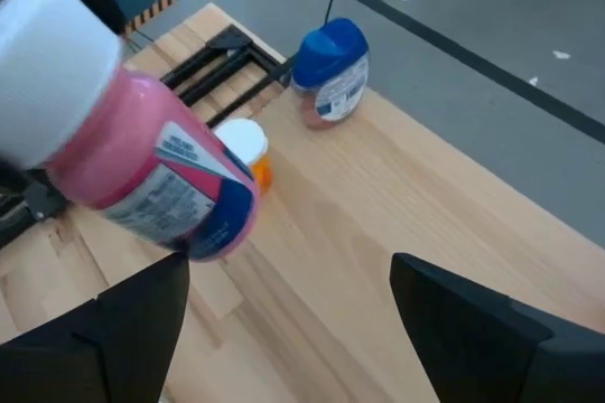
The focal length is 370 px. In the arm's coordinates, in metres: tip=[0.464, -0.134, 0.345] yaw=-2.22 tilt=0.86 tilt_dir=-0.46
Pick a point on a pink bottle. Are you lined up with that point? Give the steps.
Pink bottle: pixel (145, 168)
Spot straight below the gripper: (329, 343)
Offset right in the image ≈ -0.026 m
Offset up in the image ≈ 0.010 m
Image right, in the arm's axes = (cos(yaw), sin(yaw)) = (cos(-2.22), sin(-2.22)) = (-0.605, -0.797)
Image up, in the arm's axes = (-sin(yaw), cos(yaw)) = (0.797, -0.605)
Move = offset right · image right + offset up · image up = -0.026 · (-0.605, -0.797) + 0.010 · (0.797, -0.605) = (0.024, 0.015) m
Target = tip + move = (0.464, -0.134) + (0.024, 0.015) = (0.488, -0.119) m
Length of the move = √(0.024² + 0.015²) = 0.028 m
Lined up (within 0.02 m)? 0.028 ≥ 0.02, so no
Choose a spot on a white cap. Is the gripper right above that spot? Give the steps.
White cap: pixel (245, 148)
Spot straight below the gripper: (329, 343)
Offset right in the image ≈ -0.049 m
Offset up in the image ≈ 0.140 m
Image right, in the arm's axes = (cos(yaw), sin(yaw)) = (cos(-2.22), sin(-2.22)) = (-0.605, -0.797)
Image up, in the arm's axes = (-sin(yaw), cos(yaw)) = (0.797, -0.605)
Move = offset right · image right + offset up · image up = -0.049 · (-0.605, -0.797) + 0.140 · (0.797, -0.605) = (0.141, -0.046) m
Target = tip + move = (0.464, -0.134) + (0.141, -0.046) = (0.605, -0.180) m
Length of the move = √(0.141² + (-0.046)²) = 0.148 m
Lined up (within 0.02 m)? 0.148 ≥ 0.02, so no
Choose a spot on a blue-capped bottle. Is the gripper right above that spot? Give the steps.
Blue-capped bottle: pixel (329, 72)
Spot straight below the gripper: (329, 343)
Offset right in the image ≈ 0.022 m
Offset up in the image ≈ 0.198 m
Image right, in the arm's axes = (cos(yaw), sin(yaw)) = (cos(-2.22), sin(-2.22)) = (-0.605, -0.797)
Image up, in the arm's axes = (-sin(yaw), cos(yaw)) = (0.797, -0.605)
Move = offset right · image right + offset up · image up = 0.022 · (-0.605, -0.797) + 0.198 · (0.797, -0.605) = (0.144, -0.137) m
Target = tip + move = (0.464, -0.134) + (0.144, -0.137) = (0.608, -0.271) m
Length of the move = √(0.144² + (-0.137)²) = 0.199 m
Lined up (within 0.02 m)? 0.199 ≥ 0.02, so no
